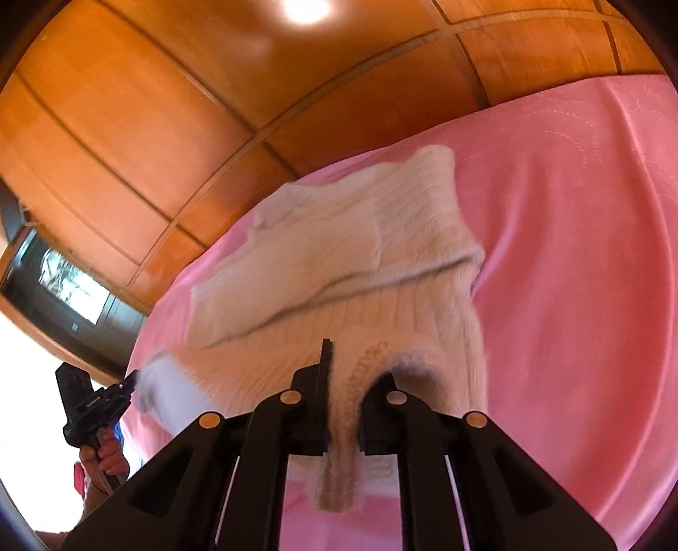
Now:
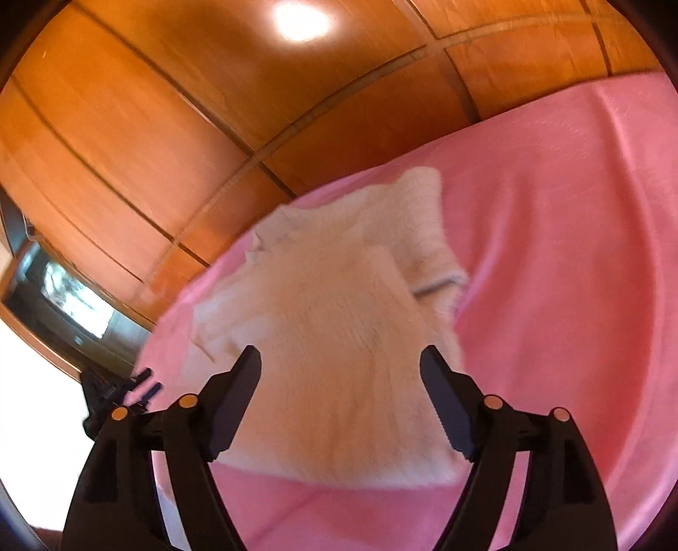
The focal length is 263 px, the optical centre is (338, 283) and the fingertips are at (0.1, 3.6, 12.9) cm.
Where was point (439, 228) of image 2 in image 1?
[454, 205]
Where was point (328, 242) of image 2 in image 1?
[336, 218]
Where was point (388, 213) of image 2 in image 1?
[400, 190]
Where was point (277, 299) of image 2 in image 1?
[281, 277]
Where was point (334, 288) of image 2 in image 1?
[344, 265]
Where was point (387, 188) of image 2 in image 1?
[398, 166]
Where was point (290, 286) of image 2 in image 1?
[296, 263]
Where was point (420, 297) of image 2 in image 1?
[436, 274]
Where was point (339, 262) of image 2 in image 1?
[348, 239]
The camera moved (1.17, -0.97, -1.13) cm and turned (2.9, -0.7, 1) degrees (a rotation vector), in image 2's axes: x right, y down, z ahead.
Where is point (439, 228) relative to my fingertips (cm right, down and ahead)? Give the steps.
In image 1: (454, 205)
Lens distortion: too large to triangulate
Estimated depth ~ 21.3 cm
Right of the camera ~ 8.8 cm
Down from the camera ~ -4.8 cm
Offset = (right, down, depth) - fingertips = (8.8, -4.8, 21.3) - (0.1, 3.6, 12.9) = (8.7, -8.4, 8.4) cm
Between the fingers? no
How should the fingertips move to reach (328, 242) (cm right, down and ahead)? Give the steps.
In image 1: (336, 218)
Lens distortion: small
Without the rotation = (336, 218) rotated by (-2.9, 0.7, -1) degrees = (338, 232)
Disparity in x = 338 - 328 = 10 px
Pixels from centre = 338 - 338 = 0 px
Depth = (focal length * move right - pixels from centre * move ahead) / disparity = (263 * 1.17 - 0 * (-1.13)) / 10 = (307.71 - 0) / 10 = 307.71 / 10 = 30.8 cm
Right of the camera = (x - centre x) * depth / focal length = (328 - 338) * 30.8 / 263 = -1.2 cm
Down from the camera = (y - centre y) * depth / focal length = (242 - 283) * 30.8 / 263 = -4.8 cm
Offset = (right, down, depth) - fingertips = (-1.2, -4.8, 30.8) - (0.1, 3.6, 12.9) = (-1.3, -8.4, 17.9) cm
Between the fingers? no
